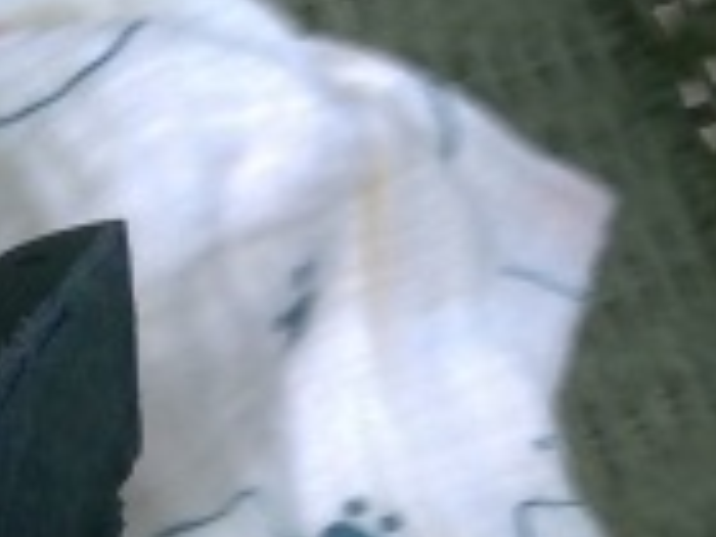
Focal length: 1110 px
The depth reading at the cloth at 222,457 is 16 cm.
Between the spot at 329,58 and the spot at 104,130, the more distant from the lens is the spot at 329,58.
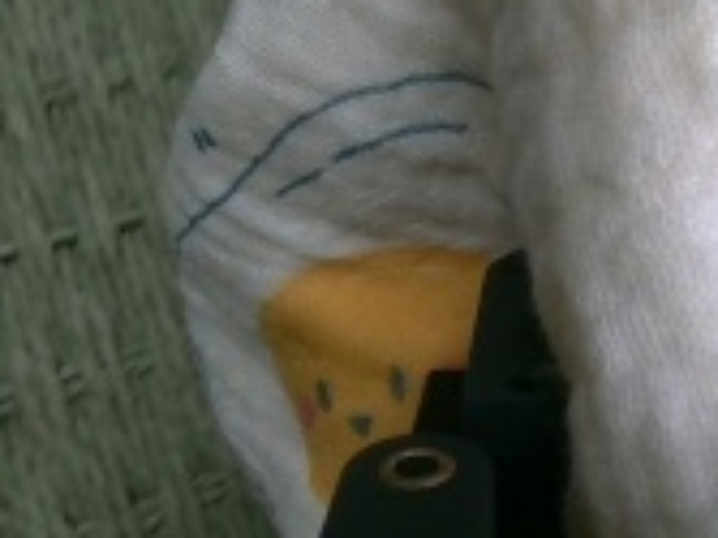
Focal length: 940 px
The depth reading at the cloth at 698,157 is 7 cm.
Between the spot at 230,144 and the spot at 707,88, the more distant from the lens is the spot at 230,144.
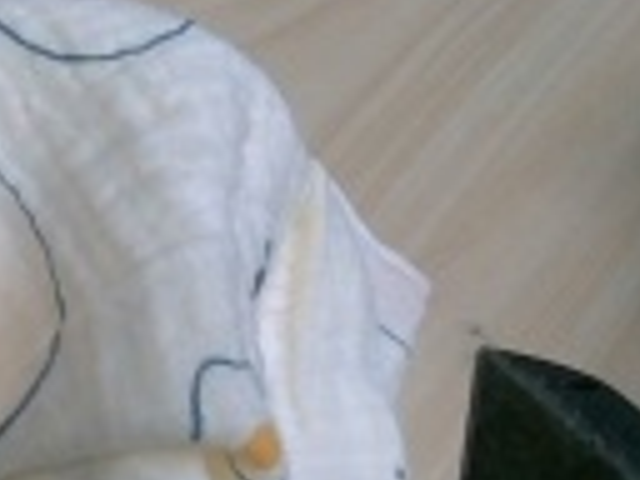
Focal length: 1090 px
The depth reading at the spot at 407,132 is 29 cm.
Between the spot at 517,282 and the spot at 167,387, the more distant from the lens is the spot at 517,282.
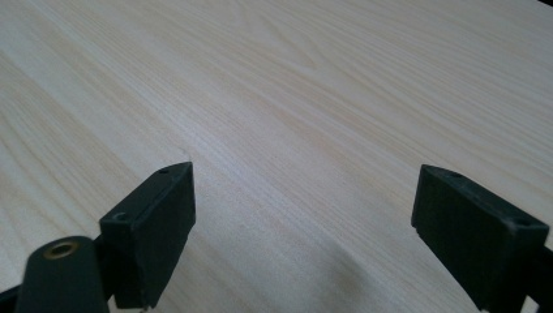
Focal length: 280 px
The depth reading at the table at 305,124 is 16 cm.
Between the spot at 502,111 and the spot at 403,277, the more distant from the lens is the spot at 502,111.
